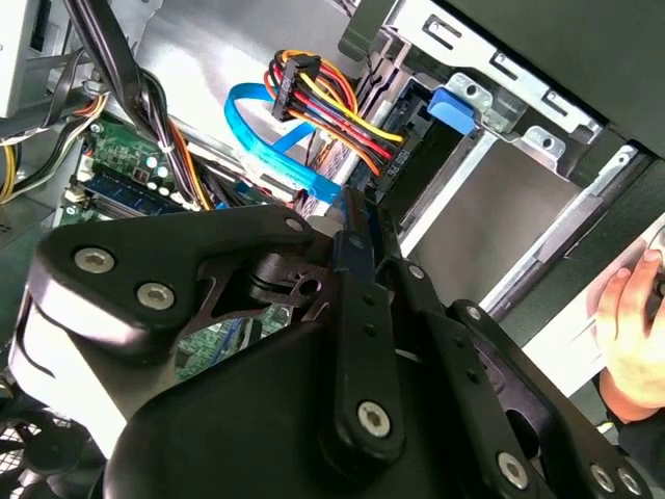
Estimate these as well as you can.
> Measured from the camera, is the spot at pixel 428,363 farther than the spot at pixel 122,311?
Yep
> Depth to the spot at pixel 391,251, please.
13.5 cm
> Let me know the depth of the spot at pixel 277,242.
10.5 cm
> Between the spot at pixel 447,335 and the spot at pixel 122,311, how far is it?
6.9 cm
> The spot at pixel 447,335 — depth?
9.6 cm
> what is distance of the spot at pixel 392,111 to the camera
15.7 cm
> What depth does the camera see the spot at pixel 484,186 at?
25.9 cm
